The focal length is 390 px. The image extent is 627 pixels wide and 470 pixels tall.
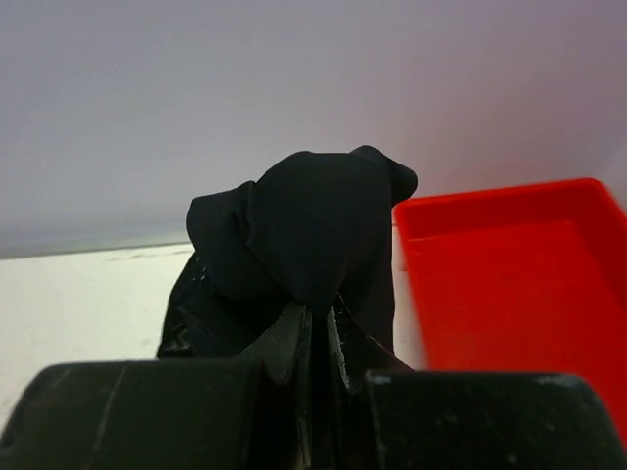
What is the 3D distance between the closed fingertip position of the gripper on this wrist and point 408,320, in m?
0.39

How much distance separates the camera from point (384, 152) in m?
0.51

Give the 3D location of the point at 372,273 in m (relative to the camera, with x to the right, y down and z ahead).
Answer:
(0.019, 0.012, 0.142)

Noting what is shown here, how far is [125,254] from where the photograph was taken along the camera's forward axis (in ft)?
1.99

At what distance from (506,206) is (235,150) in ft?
1.25

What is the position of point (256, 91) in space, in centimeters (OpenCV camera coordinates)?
(-7.3, -16.8, 43.2)

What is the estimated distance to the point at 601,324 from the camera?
48.4 centimetres

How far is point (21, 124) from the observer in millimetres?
454

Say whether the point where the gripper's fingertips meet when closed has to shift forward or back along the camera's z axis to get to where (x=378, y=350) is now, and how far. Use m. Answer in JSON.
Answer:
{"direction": "back", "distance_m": 0.061}

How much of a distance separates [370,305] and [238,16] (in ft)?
1.12

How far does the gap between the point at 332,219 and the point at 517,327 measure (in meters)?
0.46

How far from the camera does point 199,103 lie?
44.1cm

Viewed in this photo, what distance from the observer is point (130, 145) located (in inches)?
19.07

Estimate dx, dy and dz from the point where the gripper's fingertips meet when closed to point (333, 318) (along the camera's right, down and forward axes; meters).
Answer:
(0.005, 0.004, -0.039)

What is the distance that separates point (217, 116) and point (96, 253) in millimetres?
331

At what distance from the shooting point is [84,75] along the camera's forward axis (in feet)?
1.34

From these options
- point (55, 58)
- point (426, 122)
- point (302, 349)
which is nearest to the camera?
point (302, 349)

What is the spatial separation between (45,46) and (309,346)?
45.8 centimetres

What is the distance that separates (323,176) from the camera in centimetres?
13.5

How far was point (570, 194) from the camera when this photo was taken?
53.4 centimetres

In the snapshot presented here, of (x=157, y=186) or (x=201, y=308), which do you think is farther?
(x=157, y=186)

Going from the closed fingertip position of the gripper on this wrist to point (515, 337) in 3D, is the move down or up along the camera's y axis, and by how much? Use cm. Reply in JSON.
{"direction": "down", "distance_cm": 10.4}

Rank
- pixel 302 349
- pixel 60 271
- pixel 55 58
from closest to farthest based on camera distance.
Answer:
pixel 302 349 < pixel 55 58 < pixel 60 271

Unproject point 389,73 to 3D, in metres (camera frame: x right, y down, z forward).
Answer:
(0.075, -0.184, 0.422)

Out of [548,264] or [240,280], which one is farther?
[548,264]

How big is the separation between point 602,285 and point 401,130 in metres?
0.34

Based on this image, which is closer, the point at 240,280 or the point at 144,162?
the point at 240,280
